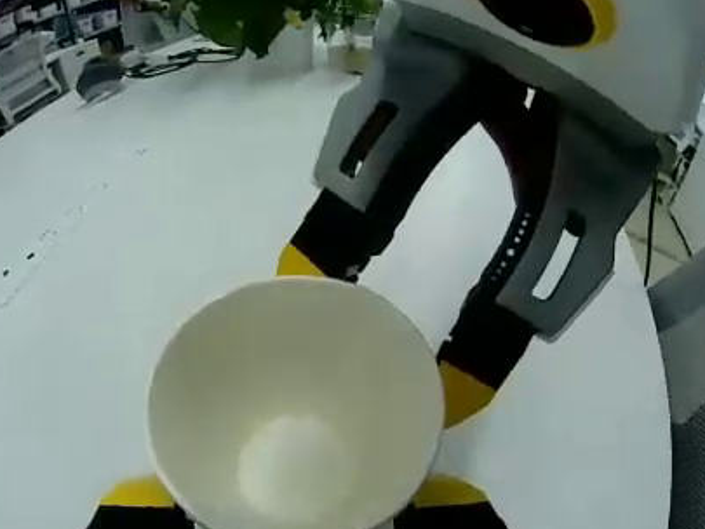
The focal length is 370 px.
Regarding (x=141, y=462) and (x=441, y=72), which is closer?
(x=441, y=72)

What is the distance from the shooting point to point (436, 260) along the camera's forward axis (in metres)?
0.294

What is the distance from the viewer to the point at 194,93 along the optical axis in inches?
22.44

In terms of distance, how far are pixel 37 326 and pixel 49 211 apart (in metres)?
0.186

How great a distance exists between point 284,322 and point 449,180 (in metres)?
0.327

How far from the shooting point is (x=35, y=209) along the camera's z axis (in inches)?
12.80

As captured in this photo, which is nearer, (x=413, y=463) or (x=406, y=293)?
(x=413, y=463)

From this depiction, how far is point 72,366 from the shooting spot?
19.6 cm

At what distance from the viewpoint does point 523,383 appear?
220mm

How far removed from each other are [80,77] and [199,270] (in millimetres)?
690

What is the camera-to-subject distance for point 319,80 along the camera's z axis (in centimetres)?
60.5

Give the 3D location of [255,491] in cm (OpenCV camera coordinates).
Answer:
(-2.2, 5.6, 7.6)

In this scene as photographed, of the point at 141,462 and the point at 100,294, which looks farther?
the point at 100,294

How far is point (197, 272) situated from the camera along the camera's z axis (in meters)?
0.266

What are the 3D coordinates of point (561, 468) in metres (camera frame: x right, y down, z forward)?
(0.137, 0.120, 0.178)

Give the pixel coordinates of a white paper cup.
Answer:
(293,408)

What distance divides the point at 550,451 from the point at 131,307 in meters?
0.309

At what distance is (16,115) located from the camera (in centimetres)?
163.0
